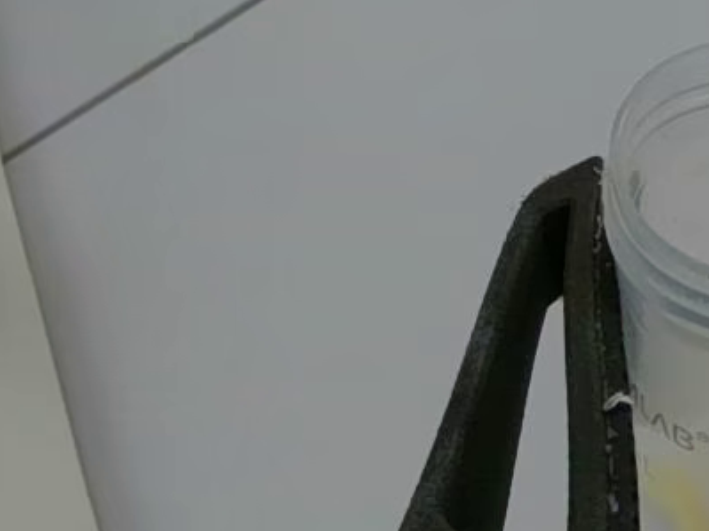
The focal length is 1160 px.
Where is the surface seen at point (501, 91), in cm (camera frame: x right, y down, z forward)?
(5.3, -6.2, 41.2)

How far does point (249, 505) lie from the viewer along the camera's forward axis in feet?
1.428

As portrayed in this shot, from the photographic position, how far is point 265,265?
451 millimetres

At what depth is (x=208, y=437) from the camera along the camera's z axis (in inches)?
17.70

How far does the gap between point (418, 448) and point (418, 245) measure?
0.071 m

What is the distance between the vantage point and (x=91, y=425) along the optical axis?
0.477 m

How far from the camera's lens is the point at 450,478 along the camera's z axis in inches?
3.54

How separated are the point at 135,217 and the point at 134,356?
54 millimetres

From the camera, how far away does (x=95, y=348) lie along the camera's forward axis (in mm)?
484

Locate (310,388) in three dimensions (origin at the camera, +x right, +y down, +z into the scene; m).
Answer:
(-0.013, 0.044, 0.431)

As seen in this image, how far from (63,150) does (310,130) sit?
0.373ft

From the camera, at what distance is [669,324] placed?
104mm

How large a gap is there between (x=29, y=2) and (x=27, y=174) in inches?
2.99

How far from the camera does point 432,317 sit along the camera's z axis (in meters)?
0.411

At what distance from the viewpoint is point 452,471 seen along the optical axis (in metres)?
0.091

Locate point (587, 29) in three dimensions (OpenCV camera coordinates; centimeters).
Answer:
(8.1, -8.3, 39.8)
